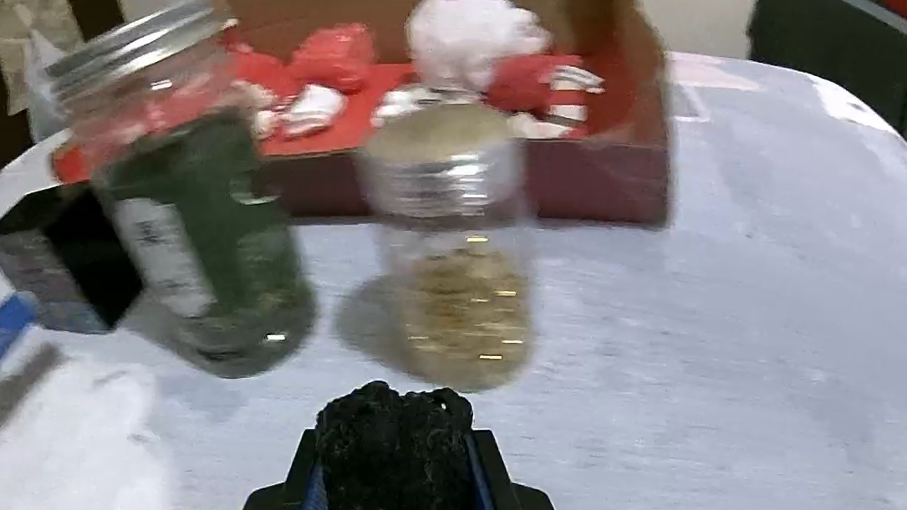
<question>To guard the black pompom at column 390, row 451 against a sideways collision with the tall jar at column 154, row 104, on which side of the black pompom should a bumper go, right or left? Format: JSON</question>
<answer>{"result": "left"}</answer>
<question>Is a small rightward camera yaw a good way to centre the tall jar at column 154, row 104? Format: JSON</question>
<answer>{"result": "no"}</answer>
